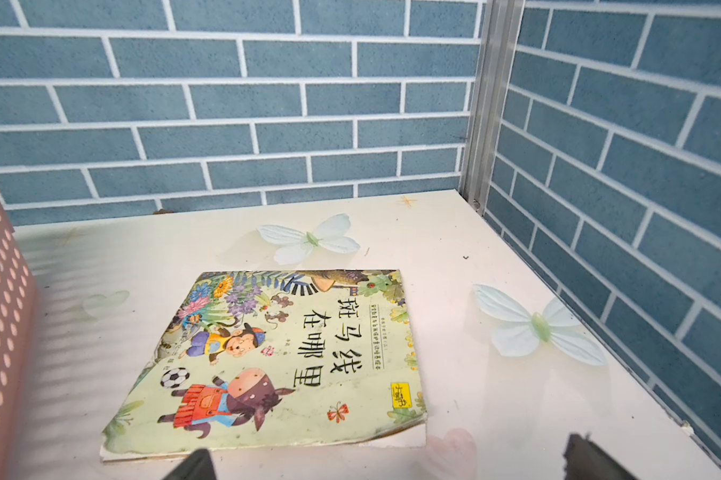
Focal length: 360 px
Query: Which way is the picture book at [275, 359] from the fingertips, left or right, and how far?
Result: 0.079 metres to the left
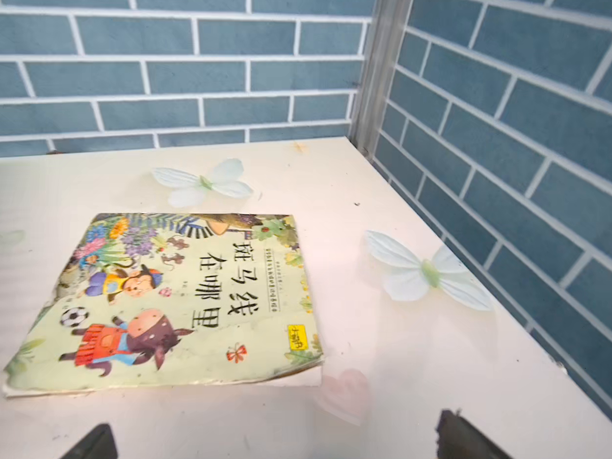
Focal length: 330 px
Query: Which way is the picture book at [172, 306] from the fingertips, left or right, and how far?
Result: 0.072 metres to the left
